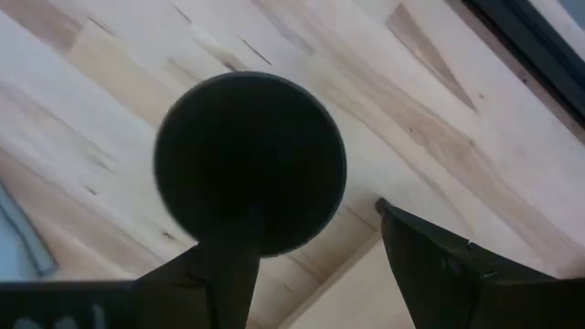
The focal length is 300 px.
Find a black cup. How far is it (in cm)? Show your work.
Position in the image: (250, 164)
Opposite edges: (157, 138), (345, 184)
Apparent size = sqrt((345 - 157)**2 + (184 - 138)**2) = 194 px
True size ~ 7.6 cm
Depth = focal length * true size / apparent size = 300 * 7.6 / 194 = 11.8 cm
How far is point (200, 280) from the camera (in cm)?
5.8
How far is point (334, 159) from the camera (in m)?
0.12
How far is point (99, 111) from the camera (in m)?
0.24
